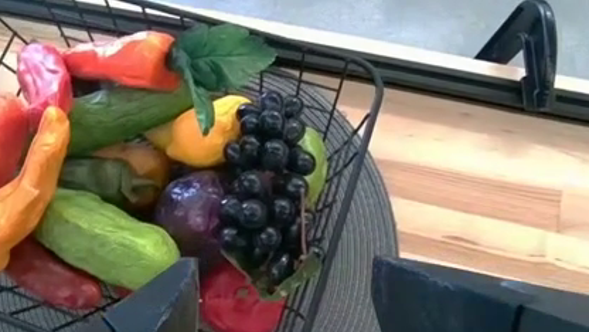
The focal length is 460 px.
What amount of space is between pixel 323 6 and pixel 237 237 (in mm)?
1248

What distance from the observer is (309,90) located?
16.91 inches

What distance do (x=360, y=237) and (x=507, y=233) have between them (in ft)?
0.40

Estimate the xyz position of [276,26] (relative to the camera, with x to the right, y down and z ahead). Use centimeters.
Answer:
(-1.8, -13.1, 44.5)

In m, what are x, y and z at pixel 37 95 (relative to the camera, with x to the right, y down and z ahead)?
(-0.167, -0.046, 0.285)

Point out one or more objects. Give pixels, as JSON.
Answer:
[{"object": "black wire basket", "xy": [340, 185]}]

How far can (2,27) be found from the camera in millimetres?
448

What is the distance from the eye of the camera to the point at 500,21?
55.54 inches

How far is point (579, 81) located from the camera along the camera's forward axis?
437mm

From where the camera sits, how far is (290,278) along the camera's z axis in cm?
28.0

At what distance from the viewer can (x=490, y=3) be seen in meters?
1.43

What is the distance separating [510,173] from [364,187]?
126 mm

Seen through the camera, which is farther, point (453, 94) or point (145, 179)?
point (453, 94)

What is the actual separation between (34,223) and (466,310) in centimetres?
27.8

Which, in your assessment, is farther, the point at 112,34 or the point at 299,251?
the point at 112,34

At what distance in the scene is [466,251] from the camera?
0.40 m

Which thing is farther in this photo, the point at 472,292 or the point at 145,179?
the point at 145,179

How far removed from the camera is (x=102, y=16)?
0.44 m
